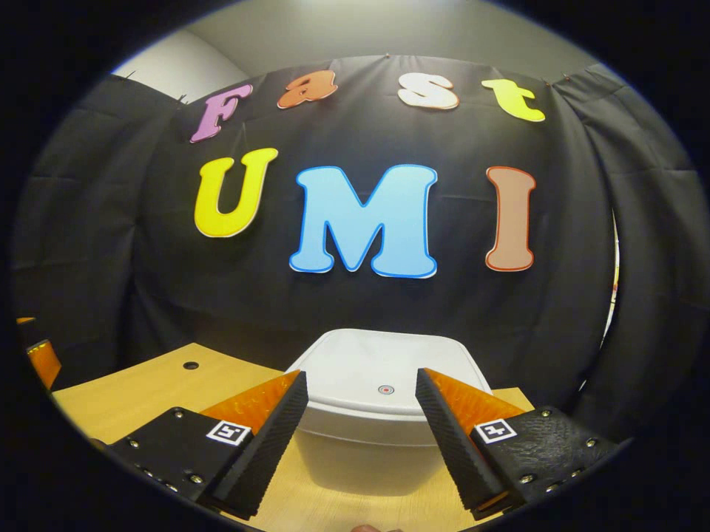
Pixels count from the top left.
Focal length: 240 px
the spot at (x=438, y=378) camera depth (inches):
4.8
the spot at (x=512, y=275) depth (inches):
19.0
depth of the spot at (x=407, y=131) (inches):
19.2
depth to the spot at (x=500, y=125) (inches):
17.3
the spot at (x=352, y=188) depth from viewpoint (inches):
20.1
